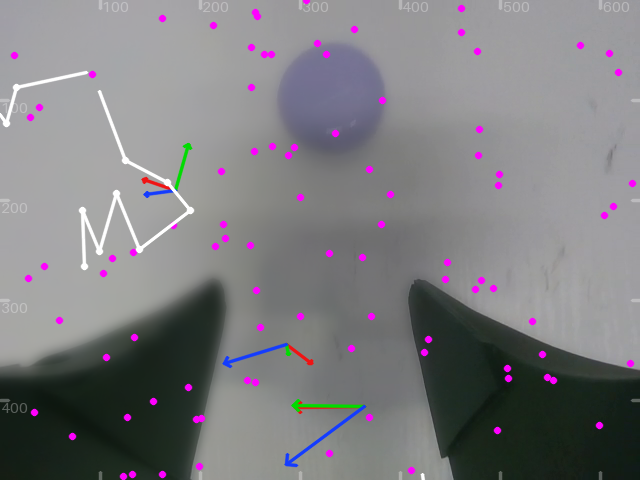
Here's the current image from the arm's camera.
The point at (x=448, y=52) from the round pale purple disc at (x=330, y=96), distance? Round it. 7 centimetres
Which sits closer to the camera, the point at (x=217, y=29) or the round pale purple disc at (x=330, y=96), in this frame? the round pale purple disc at (x=330, y=96)
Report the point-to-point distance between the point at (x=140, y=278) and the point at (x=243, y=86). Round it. 11 centimetres
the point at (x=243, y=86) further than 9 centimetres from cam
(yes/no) yes
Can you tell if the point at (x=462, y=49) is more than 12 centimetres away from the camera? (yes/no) yes
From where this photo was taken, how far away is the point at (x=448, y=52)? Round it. 19 centimetres
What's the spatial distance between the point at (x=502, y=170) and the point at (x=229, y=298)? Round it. 15 centimetres
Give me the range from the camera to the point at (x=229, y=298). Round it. 20 centimetres
